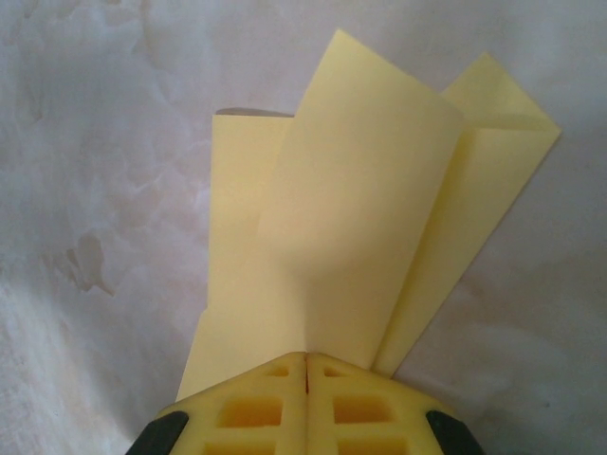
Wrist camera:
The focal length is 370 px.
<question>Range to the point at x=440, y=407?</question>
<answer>6.6 centimeters</answer>
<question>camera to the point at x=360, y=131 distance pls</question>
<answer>7.3 centimeters</answer>
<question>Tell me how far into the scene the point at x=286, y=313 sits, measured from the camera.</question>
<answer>9.3 centimeters</answer>
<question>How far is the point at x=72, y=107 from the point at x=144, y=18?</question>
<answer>6.3 centimeters</answer>
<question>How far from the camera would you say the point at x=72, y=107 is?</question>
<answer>15.5 centimeters</answer>
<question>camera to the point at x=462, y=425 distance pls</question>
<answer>6.0 centimeters</answer>
